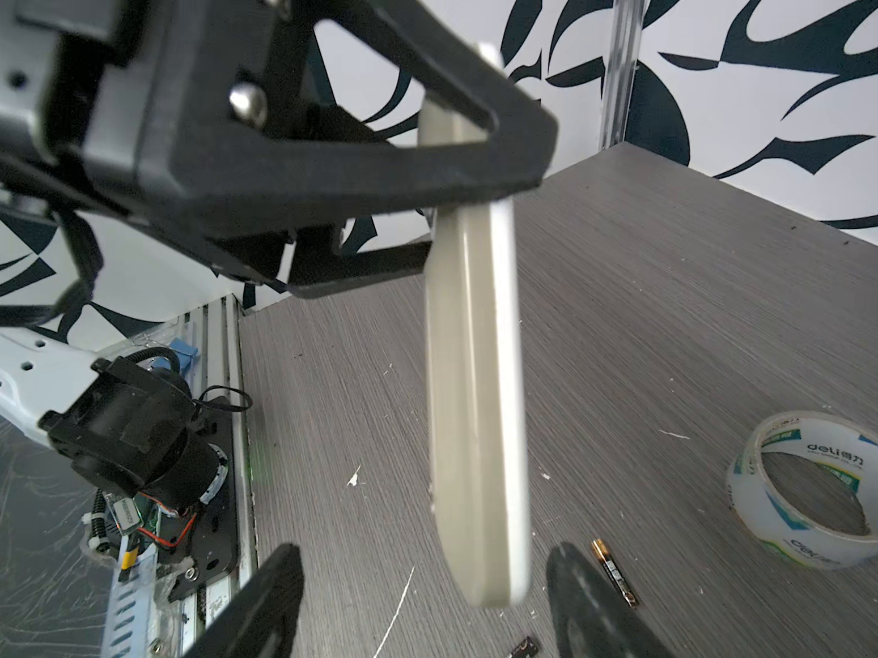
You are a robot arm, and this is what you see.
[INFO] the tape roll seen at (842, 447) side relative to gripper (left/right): Right.
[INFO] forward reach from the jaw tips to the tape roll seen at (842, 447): 148 millimetres.
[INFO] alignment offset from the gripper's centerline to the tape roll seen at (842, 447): Right: 301 millimetres, down: 96 millimetres.
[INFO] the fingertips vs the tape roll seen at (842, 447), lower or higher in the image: Lower.
